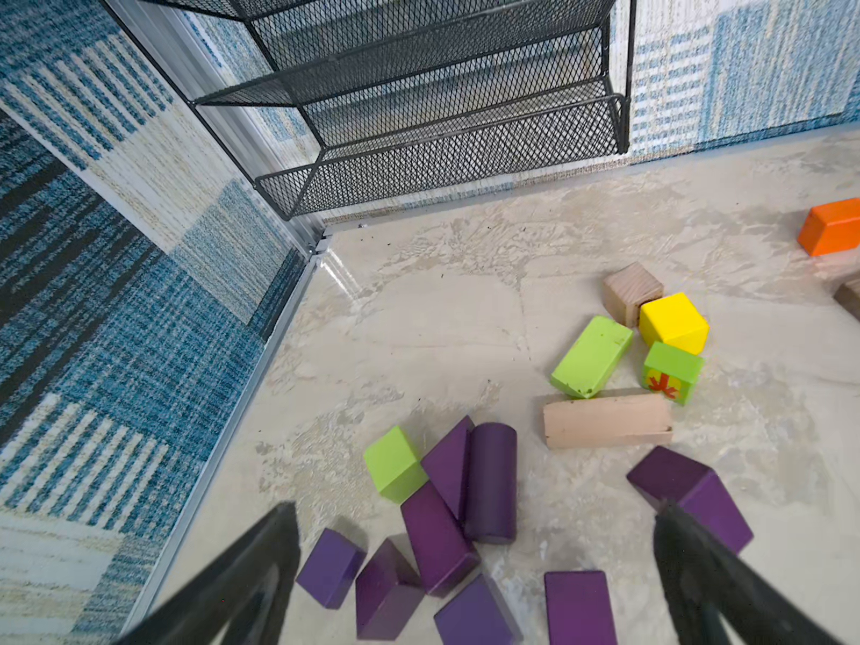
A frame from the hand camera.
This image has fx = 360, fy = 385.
In top-left-origin pixel coordinates, would checking whether the y of the small purple cube at (x=579, y=610) is below the y of the yellow cube at (x=672, y=323) numerically return true?
=> No.
If you push the small purple cube at (x=579, y=610) sideways from its left side, as seen from the camera, does it move away from the gripper or toward the gripper?
=> Away from the gripper.
